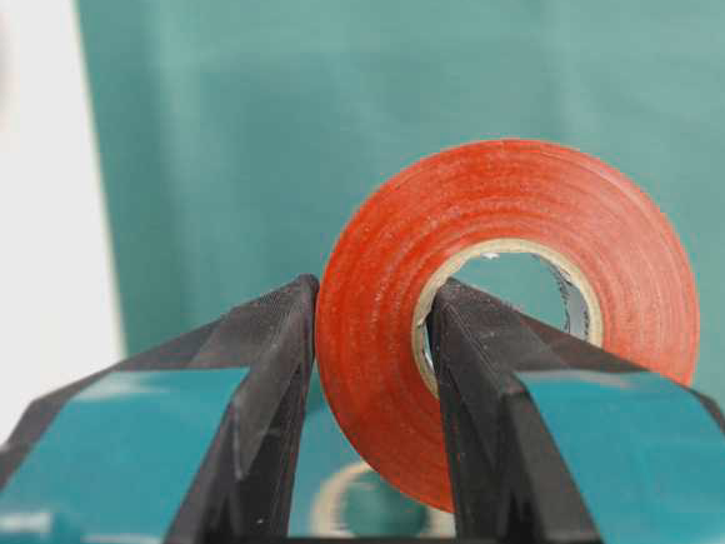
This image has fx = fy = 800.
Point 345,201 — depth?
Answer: Close to 241mm.
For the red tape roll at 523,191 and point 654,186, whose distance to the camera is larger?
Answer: Point 654,186, I'd say.
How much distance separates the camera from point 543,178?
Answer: 134mm or so.
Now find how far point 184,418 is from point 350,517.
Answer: About 170mm.
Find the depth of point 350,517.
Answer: Roughly 241mm from the viewpoint.
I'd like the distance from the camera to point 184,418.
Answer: Estimated at 82mm.
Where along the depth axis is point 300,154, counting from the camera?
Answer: About 241mm.
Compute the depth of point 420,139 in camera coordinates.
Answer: Somewhere near 242mm.
